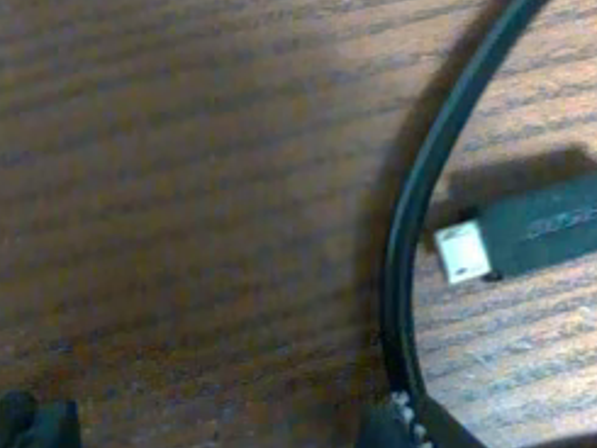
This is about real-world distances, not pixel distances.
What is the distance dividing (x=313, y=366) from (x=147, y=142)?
0.036 m

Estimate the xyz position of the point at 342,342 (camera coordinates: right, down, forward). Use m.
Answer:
(0.005, 0.015, 0.106)

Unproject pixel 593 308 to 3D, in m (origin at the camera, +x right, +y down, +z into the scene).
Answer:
(0.040, 0.011, 0.114)

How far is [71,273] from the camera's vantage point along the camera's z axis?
9.9 centimetres

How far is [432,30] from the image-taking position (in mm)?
110

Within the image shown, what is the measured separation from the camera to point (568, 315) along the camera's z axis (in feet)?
0.372

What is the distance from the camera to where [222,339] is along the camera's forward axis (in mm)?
103

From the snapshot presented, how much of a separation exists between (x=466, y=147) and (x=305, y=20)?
28mm

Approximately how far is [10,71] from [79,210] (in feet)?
0.065

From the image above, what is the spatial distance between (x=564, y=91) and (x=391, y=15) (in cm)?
2.7

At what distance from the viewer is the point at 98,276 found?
0.099 meters

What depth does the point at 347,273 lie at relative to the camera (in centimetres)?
10.7

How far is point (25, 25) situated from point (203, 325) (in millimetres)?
45

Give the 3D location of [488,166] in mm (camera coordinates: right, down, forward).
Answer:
(26, -8, 111)

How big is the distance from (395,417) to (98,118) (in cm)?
5.1

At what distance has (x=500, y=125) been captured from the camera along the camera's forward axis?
112mm

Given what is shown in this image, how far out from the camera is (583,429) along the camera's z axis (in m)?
0.114

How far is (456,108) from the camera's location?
0.108 m
